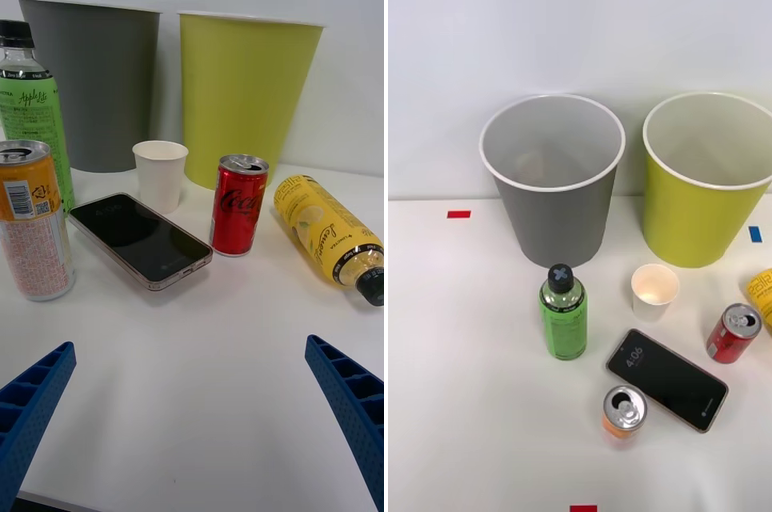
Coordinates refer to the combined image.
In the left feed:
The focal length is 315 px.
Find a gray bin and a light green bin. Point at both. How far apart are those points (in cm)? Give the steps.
Gray bin: at (92, 84), depth ≈ 43.7 cm
Light green bin: at (243, 96), depth ≈ 41.2 cm
Difference in the image plane ≈ 20.9 cm
Depth difference = 43.7 − 41.2 = 2.5 cm
Total distance = √(difference in the image plane² + depth difference²) = √(20.9² + 2.5²) = 21.0 cm
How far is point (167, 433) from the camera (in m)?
0.205
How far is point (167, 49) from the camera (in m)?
0.535
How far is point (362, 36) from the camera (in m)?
0.496
